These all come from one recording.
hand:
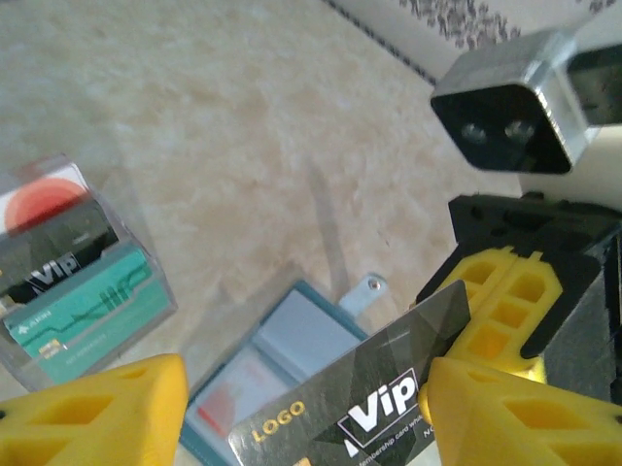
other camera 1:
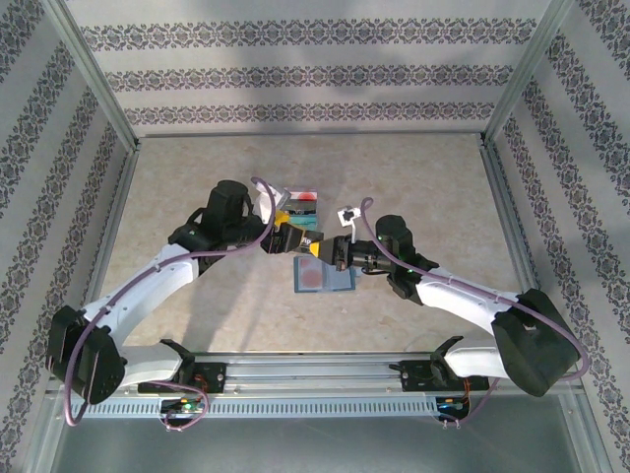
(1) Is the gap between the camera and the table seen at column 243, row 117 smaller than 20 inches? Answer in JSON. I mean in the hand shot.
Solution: {"answer": true}
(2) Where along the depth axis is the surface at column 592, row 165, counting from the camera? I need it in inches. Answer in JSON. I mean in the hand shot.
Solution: {"answer_in": 5.2}
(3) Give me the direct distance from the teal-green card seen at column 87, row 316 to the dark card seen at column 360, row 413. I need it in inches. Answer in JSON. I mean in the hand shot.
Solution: {"answer_in": 8.3}
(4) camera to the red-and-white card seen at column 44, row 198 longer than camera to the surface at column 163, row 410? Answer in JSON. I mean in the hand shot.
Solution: {"answer": true}
